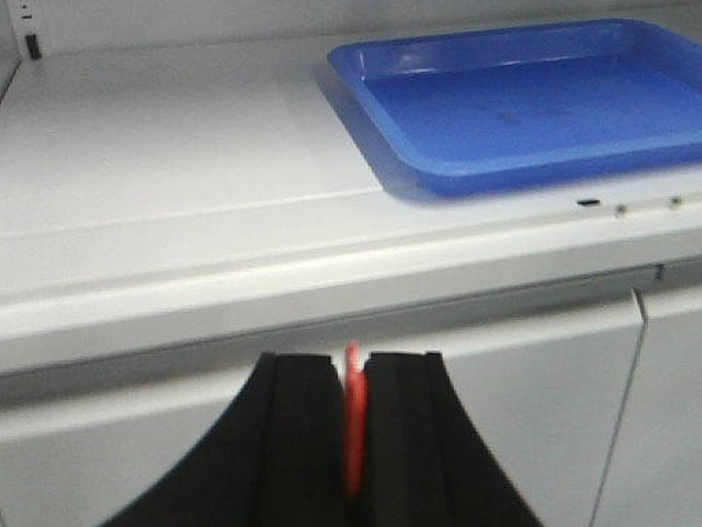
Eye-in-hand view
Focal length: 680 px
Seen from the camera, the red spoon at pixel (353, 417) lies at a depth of 4 inches.
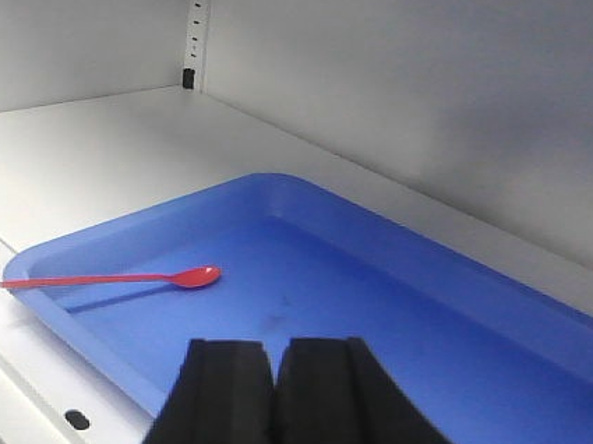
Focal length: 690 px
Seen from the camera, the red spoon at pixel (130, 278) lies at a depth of 17 inches.
